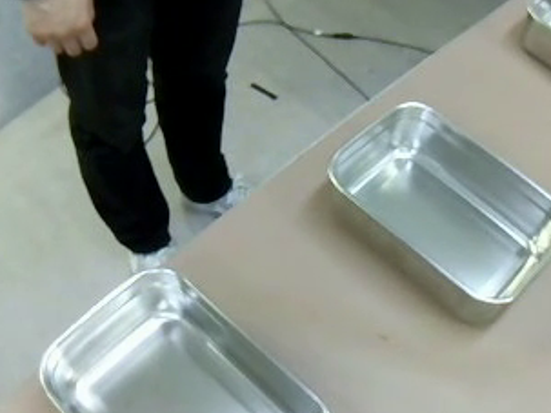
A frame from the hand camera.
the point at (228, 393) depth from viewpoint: 0.473 m.
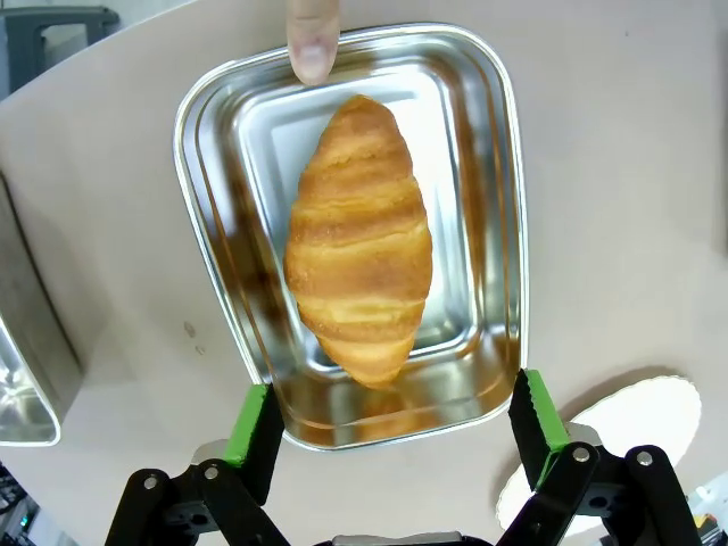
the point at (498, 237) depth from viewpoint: 0.182 m.
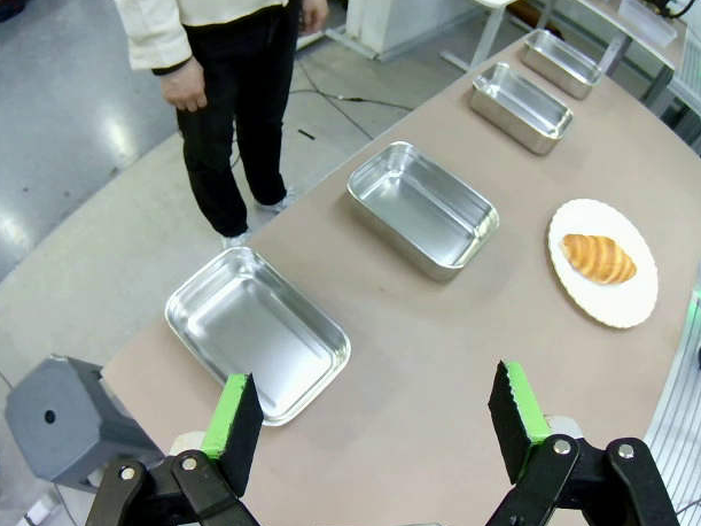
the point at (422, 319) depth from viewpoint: 0.506 m.
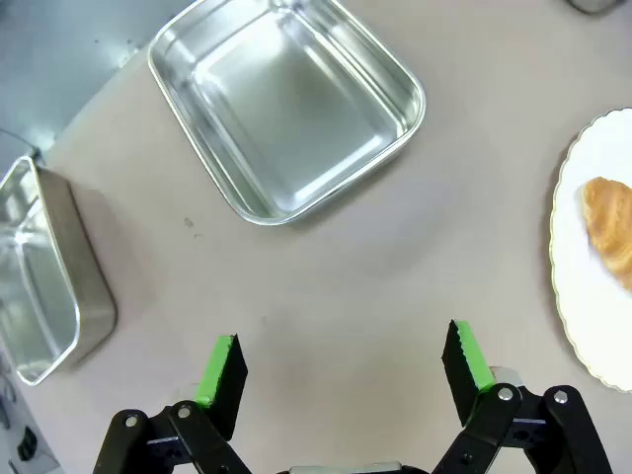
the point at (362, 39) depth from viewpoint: 0.200 m.
